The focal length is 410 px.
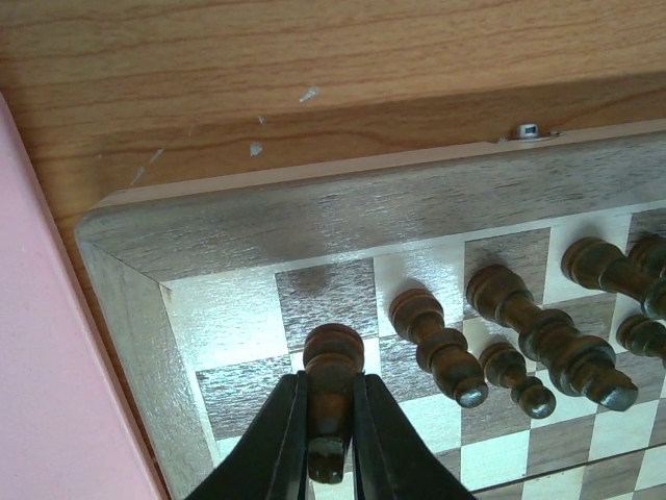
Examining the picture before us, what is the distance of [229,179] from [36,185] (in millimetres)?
56

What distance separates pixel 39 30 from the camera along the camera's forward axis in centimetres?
11.1

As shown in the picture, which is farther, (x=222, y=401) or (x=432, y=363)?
(x=222, y=401)

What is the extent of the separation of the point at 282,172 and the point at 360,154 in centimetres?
2.8

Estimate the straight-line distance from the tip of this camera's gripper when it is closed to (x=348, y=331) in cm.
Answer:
1.9

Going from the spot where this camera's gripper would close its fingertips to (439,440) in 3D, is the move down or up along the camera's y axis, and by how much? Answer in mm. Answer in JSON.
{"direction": "down", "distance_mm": 40}

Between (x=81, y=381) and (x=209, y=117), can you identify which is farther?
(x=81, y=381)

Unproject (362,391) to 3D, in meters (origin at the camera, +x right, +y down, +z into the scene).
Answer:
(0.007, 0.027, 0.080)

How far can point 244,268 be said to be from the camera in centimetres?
12.0

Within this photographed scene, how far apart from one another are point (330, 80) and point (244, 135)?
0.03m

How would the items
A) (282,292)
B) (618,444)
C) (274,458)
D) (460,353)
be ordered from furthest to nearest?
(618,444) → (282,292) → (460,353) → (274,458)

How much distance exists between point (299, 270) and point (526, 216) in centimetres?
7.5

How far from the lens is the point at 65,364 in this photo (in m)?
0.14

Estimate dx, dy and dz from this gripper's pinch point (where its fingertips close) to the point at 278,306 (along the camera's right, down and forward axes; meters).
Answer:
(-0.016, -0.017, 0.031)

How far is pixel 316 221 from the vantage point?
0.12 meters

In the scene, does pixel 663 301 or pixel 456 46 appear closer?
pixel 663 301

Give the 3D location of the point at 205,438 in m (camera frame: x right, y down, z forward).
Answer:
(-0.043, 0.064, 0.140)

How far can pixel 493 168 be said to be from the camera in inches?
4.81

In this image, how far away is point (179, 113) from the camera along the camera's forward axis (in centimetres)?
12.4

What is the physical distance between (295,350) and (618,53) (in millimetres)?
152

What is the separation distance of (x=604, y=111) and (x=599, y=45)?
23mm

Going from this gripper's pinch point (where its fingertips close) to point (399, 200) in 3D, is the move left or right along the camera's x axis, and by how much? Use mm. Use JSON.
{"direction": "right", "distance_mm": 20}

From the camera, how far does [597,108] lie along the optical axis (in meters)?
0.15

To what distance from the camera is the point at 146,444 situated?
0.508 ft

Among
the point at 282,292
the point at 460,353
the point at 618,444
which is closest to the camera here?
the point at 460,353

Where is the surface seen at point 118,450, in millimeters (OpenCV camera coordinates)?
(-85, 80, 163)

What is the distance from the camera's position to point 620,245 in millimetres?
141
